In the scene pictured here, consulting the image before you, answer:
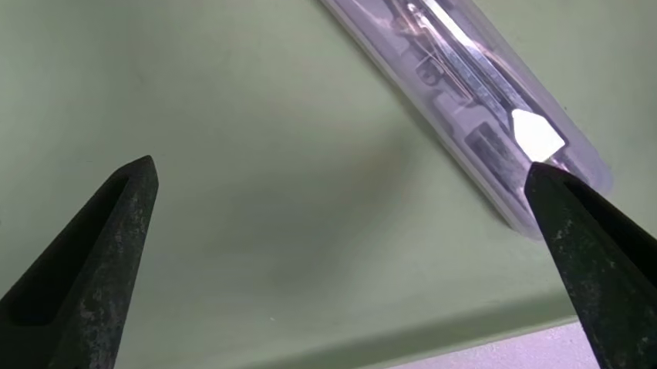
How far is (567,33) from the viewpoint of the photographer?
0.587 ft

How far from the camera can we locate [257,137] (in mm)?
181

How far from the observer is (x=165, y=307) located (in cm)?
18.6

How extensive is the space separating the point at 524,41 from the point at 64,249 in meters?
0.161

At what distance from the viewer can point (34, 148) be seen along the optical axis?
181 mm

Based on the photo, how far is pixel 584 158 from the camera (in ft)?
0.555

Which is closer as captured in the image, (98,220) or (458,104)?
(98,220)

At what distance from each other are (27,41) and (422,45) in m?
0.143

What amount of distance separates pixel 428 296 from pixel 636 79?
107mm

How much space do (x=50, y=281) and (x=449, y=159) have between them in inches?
5.44

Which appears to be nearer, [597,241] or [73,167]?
[597,241]

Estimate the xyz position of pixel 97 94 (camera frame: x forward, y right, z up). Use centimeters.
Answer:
(17.9, -8.5, 3.3)

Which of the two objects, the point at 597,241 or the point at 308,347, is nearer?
the point at 597,241

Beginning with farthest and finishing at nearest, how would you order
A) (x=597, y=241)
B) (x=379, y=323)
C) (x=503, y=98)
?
(x=379, y=323) → (x=503, y=98) → (x=597, y=241)

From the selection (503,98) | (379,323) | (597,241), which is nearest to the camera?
(597,241)

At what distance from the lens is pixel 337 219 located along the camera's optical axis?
18.4cm

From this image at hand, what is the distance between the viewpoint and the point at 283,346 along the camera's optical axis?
188 mm

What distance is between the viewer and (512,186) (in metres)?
0.170

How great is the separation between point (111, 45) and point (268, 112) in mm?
63

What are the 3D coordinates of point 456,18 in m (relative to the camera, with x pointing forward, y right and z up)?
(0.166, 0.042, 0.055)

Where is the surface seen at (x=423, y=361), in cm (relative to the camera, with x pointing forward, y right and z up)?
(19.0, 3.6, -6.7)

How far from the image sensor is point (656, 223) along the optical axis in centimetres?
18.5

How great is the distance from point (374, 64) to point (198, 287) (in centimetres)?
10.5
